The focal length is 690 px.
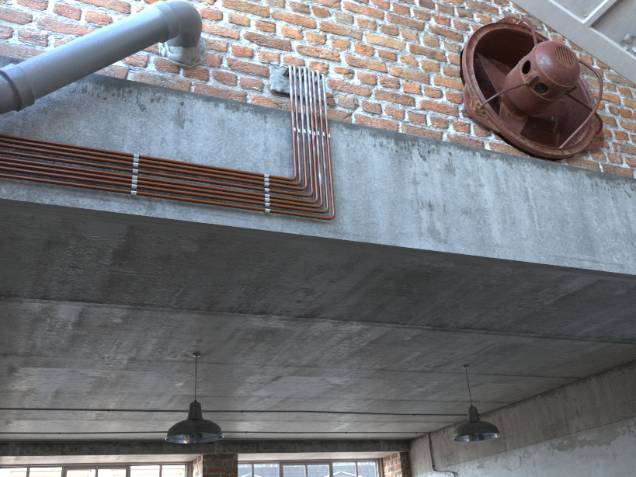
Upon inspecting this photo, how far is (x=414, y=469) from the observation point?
11.8 metres

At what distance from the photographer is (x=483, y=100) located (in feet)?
13.2

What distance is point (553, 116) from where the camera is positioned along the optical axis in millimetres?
4504

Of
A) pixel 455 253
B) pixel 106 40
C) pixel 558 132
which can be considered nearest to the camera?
pixel 106 40

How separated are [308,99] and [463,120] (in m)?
0.98

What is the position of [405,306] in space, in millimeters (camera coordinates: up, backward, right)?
(-403, -4088, 522)

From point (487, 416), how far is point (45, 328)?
6.78 meters

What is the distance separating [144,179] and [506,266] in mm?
1896

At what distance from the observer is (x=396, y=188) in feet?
11.2

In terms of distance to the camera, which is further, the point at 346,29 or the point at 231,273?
the point at 346,29

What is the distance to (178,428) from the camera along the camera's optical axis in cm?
592

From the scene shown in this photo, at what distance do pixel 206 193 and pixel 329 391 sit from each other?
561cm

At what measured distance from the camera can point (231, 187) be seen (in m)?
3.06

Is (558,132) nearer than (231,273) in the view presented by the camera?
No

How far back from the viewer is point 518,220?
3.66 m

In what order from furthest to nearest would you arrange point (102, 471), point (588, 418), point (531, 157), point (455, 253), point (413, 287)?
point (102, 471) > point (588, 418) > point (531, 157) > point (413, 287) > point (455, 253)

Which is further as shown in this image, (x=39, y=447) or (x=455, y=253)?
(x=39, y=447)

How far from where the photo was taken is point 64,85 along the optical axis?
9.11 feet

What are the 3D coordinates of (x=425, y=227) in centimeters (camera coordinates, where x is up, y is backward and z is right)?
(6, -339, 53)

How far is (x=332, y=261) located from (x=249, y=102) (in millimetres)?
890

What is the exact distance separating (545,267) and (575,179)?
2.17 feet

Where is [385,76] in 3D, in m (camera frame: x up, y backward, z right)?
(0.92, -3.87, 0.38)

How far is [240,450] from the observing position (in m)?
10.9
